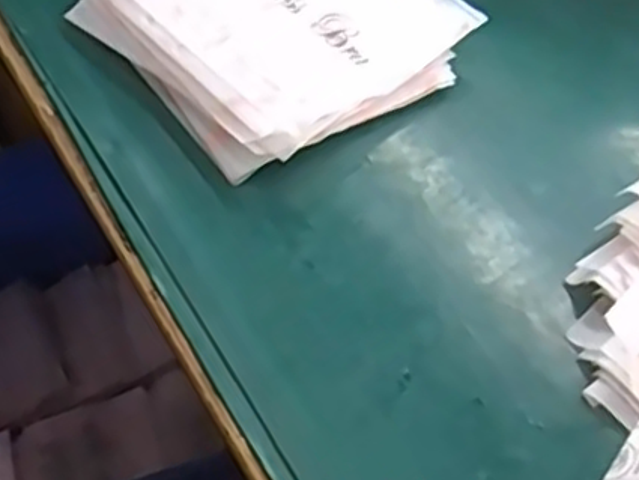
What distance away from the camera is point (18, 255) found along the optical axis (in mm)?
1274

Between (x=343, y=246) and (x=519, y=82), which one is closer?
(x=343, y=246)

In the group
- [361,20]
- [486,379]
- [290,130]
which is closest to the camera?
[486,379]

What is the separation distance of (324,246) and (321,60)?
11.9 centimetres

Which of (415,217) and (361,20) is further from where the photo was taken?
(361,20)

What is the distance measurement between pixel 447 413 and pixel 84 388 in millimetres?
935

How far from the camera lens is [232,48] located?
0.541 m

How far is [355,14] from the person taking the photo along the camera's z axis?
0.568m

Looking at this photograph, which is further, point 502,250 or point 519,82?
point 519,82

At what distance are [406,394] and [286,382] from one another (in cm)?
5.8

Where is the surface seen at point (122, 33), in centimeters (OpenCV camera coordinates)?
(-12.1, -12.6, 56.6)

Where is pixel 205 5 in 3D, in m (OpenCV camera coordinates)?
(-0.070, -0.144, 0.568)

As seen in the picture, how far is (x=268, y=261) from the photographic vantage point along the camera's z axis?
19.31 inches

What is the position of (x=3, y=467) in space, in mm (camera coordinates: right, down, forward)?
(-394, 283, 1166)

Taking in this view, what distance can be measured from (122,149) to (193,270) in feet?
0.311

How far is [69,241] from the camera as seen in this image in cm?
128.9

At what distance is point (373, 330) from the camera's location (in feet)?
1.527

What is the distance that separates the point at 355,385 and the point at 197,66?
211 mm

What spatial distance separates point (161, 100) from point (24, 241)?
77.1 cm

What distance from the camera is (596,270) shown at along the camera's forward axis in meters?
0.478

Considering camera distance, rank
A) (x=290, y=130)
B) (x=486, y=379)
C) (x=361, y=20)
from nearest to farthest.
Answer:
(x=486, y=379)
(x=290, y=130)
(x=361, y=20)

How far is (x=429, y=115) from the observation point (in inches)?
22.06

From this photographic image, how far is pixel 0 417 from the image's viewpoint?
1.211 metres
